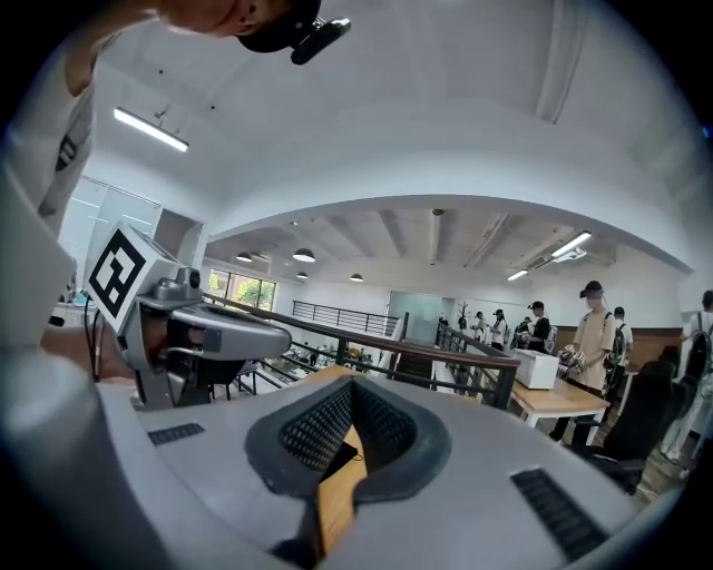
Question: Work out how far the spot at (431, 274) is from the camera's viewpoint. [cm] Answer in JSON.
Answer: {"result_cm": 583.7}

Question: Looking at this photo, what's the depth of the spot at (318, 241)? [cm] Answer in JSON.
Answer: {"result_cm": 564.9}

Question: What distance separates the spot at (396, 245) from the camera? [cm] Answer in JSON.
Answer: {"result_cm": 540.3}

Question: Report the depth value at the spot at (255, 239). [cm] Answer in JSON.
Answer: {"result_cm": 543.2}

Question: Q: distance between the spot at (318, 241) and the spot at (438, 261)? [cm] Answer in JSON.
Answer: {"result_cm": 441.6}

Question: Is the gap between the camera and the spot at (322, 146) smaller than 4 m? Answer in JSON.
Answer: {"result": true}

